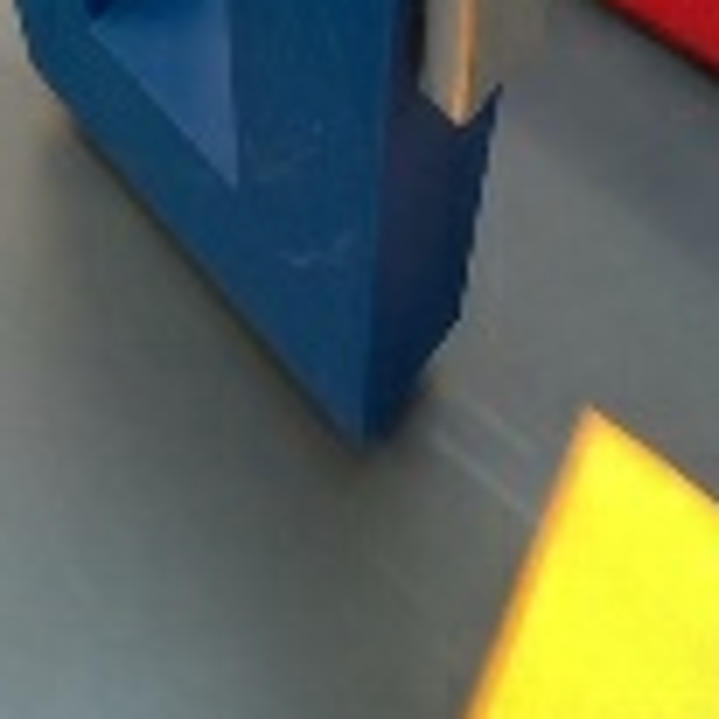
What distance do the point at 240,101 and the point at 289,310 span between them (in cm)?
4.1

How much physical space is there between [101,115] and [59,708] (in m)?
0.091

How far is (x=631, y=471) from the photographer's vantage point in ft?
0.596

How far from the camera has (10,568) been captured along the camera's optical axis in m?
0.208

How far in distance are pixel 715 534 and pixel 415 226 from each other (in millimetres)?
60

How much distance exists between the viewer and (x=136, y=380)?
223mm

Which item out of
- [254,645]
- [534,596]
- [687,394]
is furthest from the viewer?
[687,394]

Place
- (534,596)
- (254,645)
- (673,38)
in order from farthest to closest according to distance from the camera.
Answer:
(673,38) > (254,645) > (534,596)

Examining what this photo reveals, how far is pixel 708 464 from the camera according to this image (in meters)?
0.224

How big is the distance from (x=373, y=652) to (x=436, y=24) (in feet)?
0.331

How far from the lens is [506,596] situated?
21.3 centimetres

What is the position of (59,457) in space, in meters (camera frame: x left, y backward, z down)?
(0.059, -0.216, 0.014)

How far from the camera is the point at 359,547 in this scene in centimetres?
21.4

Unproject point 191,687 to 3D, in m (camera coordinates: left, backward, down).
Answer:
(0.031, -0.203, 0.044)

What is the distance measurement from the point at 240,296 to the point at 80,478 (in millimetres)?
41

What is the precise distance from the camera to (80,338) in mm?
225

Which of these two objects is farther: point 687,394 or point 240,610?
point 687,394

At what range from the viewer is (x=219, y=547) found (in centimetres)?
21.2

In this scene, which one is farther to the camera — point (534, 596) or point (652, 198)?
point (652, 198)

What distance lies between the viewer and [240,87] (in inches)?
6.84

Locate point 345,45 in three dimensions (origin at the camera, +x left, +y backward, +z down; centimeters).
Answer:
(0.2, -14.5, -3.2)

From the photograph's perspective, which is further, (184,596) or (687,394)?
(687,394)
